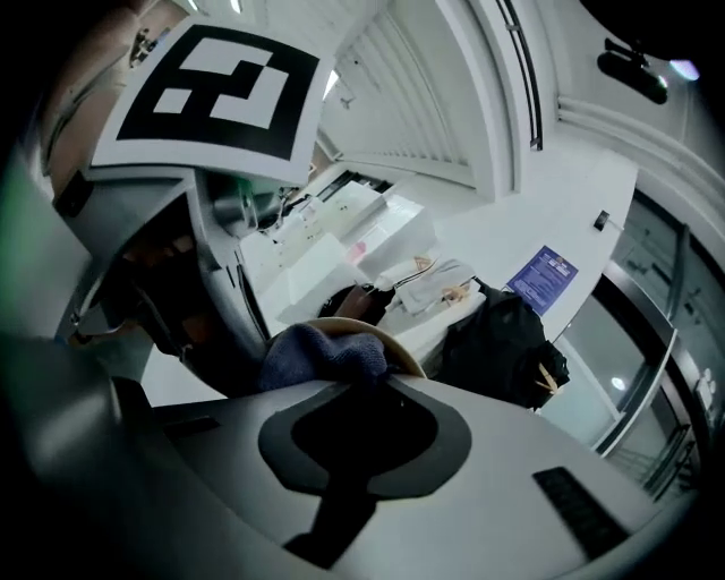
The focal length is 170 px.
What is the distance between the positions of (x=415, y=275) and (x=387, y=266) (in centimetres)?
41.2

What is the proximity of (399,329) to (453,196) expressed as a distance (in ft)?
4.786

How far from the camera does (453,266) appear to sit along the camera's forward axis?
90.2cm

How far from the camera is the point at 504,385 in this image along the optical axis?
1.431 feet

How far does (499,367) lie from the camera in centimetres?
47.3

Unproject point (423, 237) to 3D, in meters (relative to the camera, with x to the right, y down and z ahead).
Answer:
(0.414, -0.407, 1.295)

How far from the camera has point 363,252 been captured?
3.935ft

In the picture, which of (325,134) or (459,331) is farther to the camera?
(325,134)

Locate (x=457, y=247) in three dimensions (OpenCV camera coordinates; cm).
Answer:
(68.2, -32.5, 125.2)

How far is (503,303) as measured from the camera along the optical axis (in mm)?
625

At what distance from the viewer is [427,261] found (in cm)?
95.0

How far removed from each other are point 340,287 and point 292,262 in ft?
2.395

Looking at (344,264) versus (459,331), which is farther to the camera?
(344,264)

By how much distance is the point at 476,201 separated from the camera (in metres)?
1.375

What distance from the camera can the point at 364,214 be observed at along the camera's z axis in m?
1.422

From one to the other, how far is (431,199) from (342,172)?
4103 millimetres

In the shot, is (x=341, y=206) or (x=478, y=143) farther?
(x=341, y=206)

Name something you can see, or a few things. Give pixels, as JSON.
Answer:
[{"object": "cloth", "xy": [323, 352]}]
